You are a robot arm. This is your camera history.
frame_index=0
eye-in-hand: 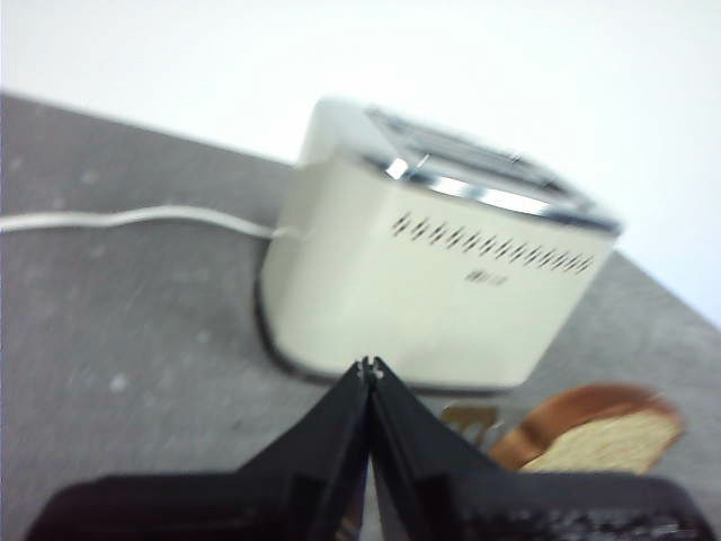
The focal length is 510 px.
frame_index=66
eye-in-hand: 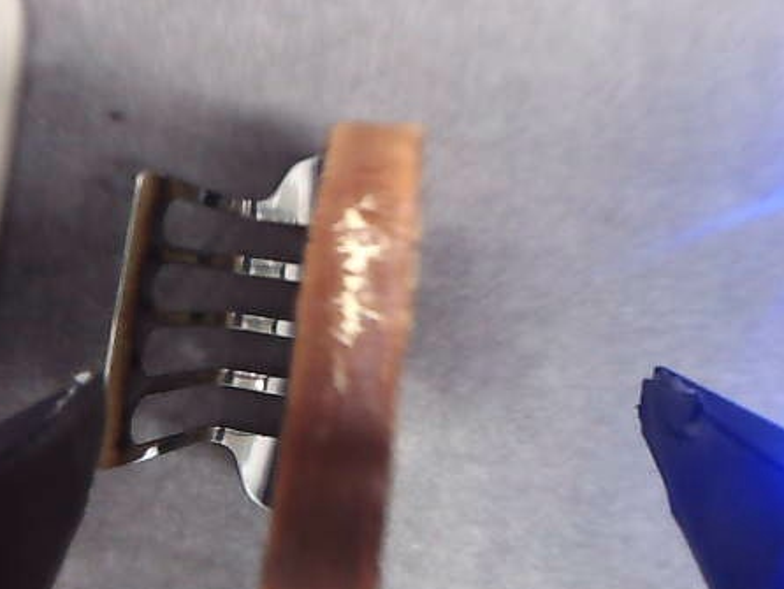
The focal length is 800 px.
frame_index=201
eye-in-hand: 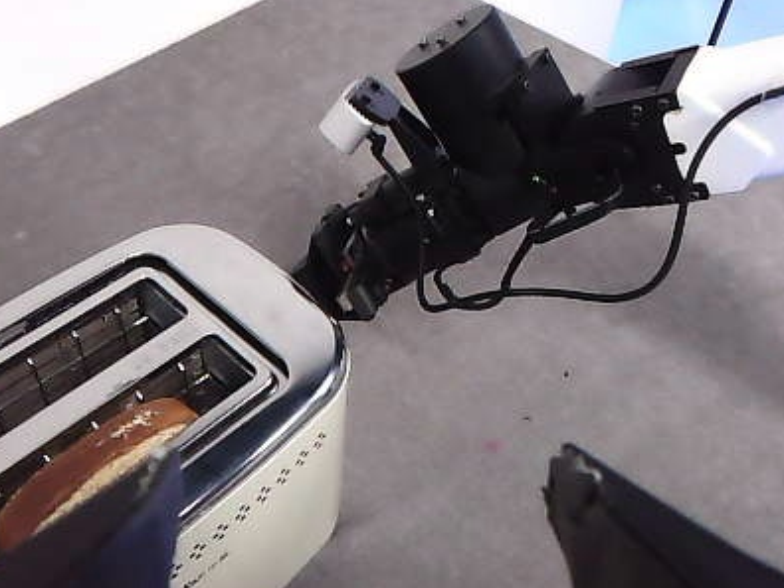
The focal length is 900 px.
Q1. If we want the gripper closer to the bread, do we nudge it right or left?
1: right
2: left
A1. 2

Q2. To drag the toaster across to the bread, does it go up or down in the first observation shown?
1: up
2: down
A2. 2

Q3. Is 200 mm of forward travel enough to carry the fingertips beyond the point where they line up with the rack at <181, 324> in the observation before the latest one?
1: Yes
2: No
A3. 1

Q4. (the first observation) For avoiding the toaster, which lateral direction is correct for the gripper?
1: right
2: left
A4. 2

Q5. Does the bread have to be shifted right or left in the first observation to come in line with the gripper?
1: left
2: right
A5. 1

